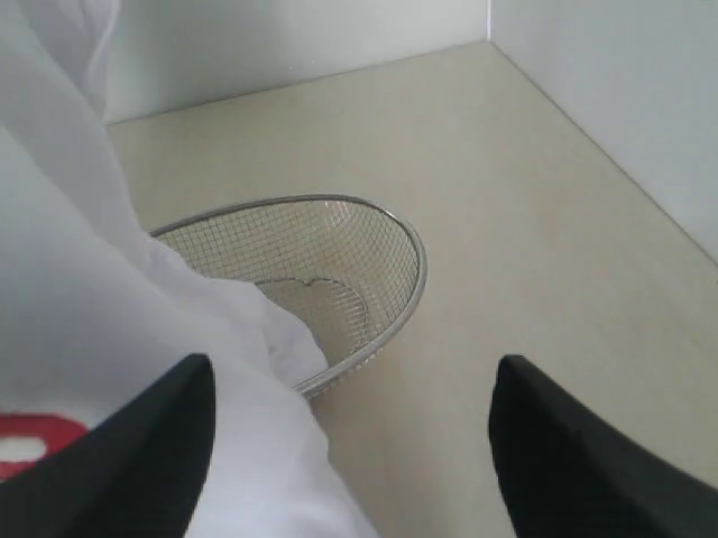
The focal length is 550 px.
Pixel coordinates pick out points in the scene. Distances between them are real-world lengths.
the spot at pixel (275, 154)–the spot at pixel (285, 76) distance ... 19.2 centimeters
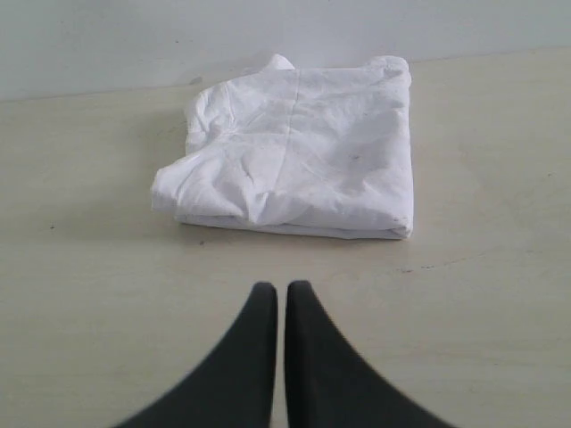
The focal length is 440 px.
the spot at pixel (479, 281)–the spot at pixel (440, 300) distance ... 3.4 centimeters
